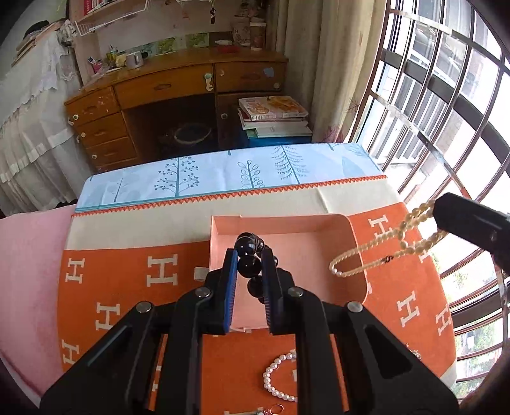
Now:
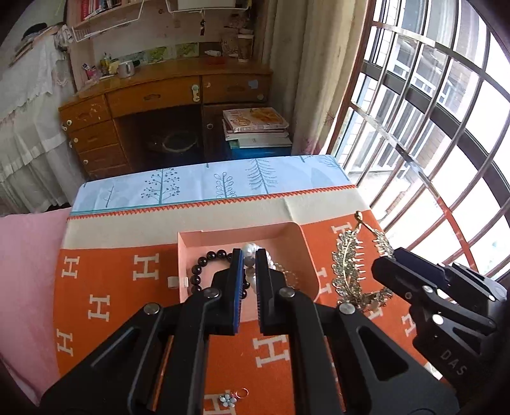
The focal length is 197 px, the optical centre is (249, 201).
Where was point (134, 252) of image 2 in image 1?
[147, 253]
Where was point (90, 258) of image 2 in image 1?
[96, 261]
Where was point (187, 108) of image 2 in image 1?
[200, 98]
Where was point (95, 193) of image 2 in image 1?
[102, 187]
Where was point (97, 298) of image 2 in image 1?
[106, 306]
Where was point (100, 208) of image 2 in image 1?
[107, 203]
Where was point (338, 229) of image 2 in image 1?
[376, 222]
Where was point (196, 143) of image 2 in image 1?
[210, 135]
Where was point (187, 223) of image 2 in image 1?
[209, 218]
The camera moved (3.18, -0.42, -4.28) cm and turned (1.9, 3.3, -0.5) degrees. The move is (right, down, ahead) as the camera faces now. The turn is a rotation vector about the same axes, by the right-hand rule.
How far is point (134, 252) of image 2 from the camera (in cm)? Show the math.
In image 1: (147, 253)
Lens distortion: too large to triangulate
Depth by eye ≈ 27.8 cm
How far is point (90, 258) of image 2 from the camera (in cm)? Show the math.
In image 1: (96, 261)
Lens distortion: too large to triangulate
Depth by eye ≈ 25.4 cm
